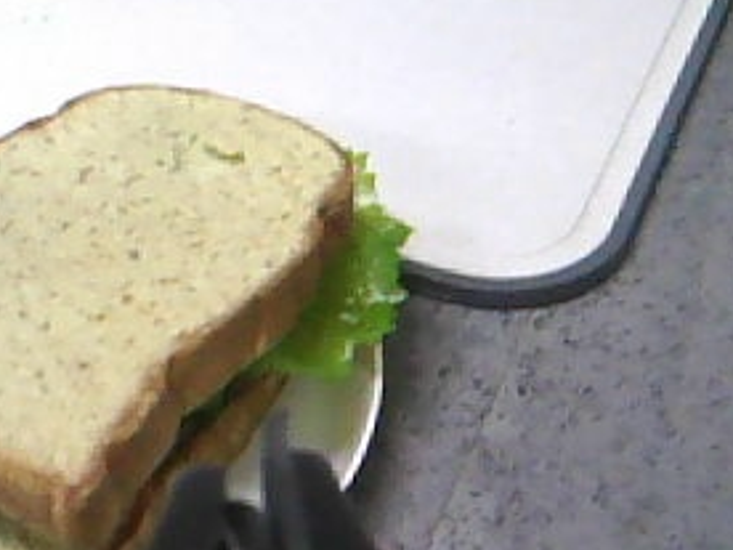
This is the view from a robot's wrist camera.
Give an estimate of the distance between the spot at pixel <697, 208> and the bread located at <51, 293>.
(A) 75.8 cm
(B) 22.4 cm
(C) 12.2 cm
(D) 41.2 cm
B
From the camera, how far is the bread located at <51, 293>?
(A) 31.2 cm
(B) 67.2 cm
A
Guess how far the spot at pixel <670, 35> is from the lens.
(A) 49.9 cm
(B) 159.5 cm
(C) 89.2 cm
A
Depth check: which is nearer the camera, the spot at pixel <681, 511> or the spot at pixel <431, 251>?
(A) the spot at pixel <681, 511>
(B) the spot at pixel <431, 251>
A
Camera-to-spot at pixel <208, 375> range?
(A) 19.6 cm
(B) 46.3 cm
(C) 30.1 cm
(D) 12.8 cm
C
